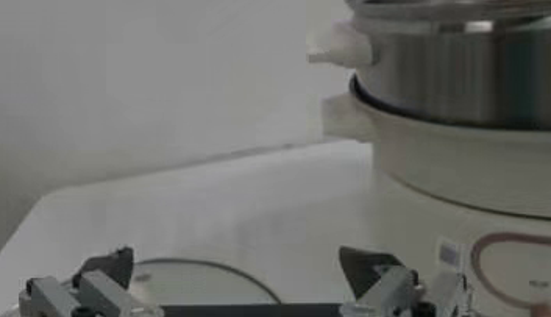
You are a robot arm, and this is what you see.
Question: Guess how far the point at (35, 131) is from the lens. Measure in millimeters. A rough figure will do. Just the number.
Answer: 693

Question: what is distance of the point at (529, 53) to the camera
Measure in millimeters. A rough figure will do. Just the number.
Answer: 281

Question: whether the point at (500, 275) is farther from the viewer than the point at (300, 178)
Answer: no

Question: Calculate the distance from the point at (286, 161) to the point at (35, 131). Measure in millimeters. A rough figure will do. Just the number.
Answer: 357

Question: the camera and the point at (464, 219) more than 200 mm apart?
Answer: yes

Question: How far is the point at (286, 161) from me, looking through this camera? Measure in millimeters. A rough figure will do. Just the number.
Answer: 690

